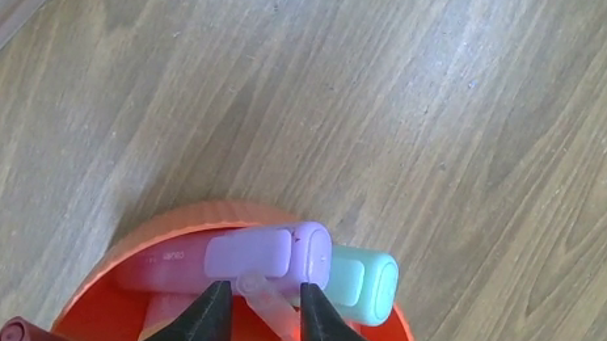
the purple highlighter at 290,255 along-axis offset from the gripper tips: 1.1 centimeters
